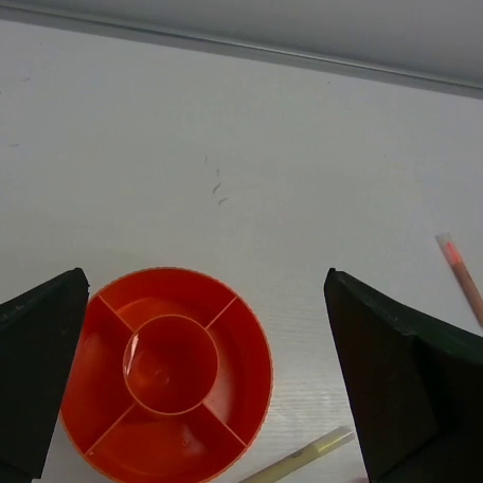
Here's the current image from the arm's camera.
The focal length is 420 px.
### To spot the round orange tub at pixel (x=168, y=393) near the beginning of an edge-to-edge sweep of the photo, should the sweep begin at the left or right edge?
Left

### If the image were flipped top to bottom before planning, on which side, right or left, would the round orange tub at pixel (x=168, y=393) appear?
Left

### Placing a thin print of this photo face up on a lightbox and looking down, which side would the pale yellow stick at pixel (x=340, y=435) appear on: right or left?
Right

